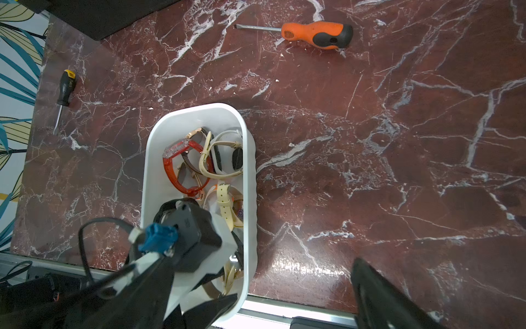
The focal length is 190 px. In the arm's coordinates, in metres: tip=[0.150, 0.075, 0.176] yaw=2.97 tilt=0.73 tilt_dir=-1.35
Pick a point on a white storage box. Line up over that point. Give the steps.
White storage box: at (218, 117)
Where the gripper would land: (299, 227)
Offset right in the picture ~ -0.103 m
Offset up in the picture ~ 0.141 m
Picture right, in the arm's axes = (cos(yaw), sin(yaw)) = (cos(2.97), sin(2.97)) = (-0.985, 0.171)
Picture up, in the arm's axes = (-sin(yaw), cos(yaw)) = (-0.171, -0.985)
Move = offset right * picture right + offset up * picture up = -0.103 * (-0.985, 0.171) + 0.141 * (-0.171, -0.985) = (0.077, -0.156) m
Goal = tip + move = (0.150, 0.075) + (0.077, -0.156) = (0.227, -0.081) m
Distance to move = sqrt(0.077**2 + (-0.156)**2) = 0.174 m
Lined up before the move (within 0.02 m)? 0.174 >= 0.02, so no
